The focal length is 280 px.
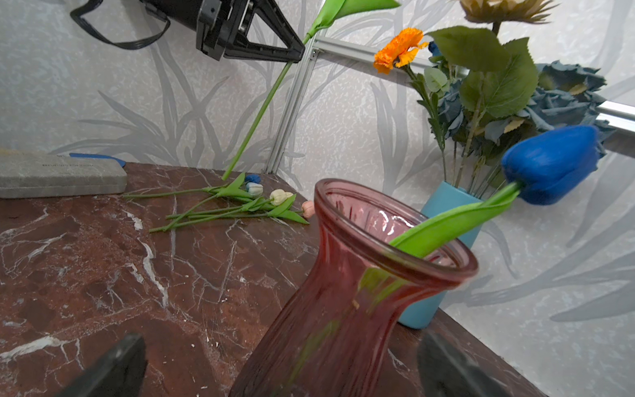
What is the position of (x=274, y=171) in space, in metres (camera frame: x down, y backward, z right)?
(-0.088, -0.939, -0.153)

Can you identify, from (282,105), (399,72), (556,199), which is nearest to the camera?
(556,199)

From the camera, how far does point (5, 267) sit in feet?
0.824

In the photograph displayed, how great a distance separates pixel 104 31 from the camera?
484 mm

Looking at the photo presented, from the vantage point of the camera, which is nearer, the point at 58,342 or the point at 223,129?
the point at 58,342

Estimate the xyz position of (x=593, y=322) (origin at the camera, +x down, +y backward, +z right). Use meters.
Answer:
(0.176, -0.502, 0.418)

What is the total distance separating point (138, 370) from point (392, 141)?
0.684 meters

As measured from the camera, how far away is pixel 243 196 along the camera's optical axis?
604 mm

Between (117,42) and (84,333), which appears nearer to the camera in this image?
(84,333)

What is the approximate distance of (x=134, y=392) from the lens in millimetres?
81

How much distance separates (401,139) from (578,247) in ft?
1.133

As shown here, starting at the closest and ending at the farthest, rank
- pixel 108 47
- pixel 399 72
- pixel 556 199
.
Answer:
pixel 556 199 → pixel 108 47 → pixel 399 72

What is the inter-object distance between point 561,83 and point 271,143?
0.688 m

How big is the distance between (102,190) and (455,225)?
49.9 cm

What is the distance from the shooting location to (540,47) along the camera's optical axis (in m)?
0.537

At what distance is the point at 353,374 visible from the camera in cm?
17.9

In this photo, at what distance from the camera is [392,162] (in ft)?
2.301

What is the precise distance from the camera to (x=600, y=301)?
497mm

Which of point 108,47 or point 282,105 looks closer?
point 108,47

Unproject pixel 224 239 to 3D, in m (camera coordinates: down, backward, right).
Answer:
(0.066, -0.463, -0.162)

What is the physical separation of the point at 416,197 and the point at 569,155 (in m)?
0.511

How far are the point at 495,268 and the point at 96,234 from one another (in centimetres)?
67.5

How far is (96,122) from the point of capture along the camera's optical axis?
1.772ft
